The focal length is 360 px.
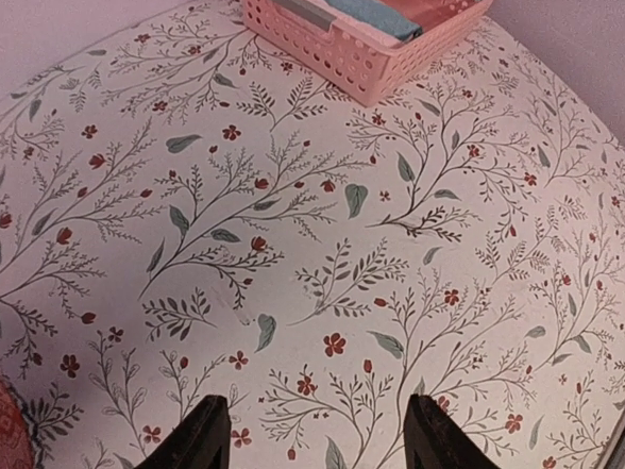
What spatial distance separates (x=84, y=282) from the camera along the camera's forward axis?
0.240 metres

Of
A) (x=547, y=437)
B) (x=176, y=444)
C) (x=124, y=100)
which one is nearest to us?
(x=176, y=444)

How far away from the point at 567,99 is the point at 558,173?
0.177 m

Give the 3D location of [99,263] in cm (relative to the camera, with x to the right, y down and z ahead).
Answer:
(-16.5, 2.3, 24.8)

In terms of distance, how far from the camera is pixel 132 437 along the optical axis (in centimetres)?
20.3

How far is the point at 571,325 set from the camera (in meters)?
0.280

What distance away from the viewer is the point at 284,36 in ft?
1.128

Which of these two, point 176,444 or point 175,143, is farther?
point 175,143

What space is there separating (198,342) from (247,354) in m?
0.035

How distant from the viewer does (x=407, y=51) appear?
0.291 metres

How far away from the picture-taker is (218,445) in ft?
0.287

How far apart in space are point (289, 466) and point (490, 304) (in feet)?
0.670

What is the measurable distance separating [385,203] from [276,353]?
0.498 feet

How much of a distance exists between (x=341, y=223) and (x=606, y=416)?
1.088 feet

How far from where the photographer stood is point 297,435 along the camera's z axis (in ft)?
0.725

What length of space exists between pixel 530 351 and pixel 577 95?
48.4 cm

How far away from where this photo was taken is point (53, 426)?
19.3 centimetres

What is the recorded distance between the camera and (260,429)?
220 millimetres

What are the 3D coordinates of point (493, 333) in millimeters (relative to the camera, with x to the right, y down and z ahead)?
(150, 83, 268)

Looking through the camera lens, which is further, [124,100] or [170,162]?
[124,100]

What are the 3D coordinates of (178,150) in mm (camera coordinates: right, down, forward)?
(-118, -73, 296)

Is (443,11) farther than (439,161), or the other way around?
(443,11)

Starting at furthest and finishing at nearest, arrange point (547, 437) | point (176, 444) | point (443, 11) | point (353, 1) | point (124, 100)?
point (443, 11) > point (353, 1) > point (124, 100) > point (547, 437) > point (176, 444)
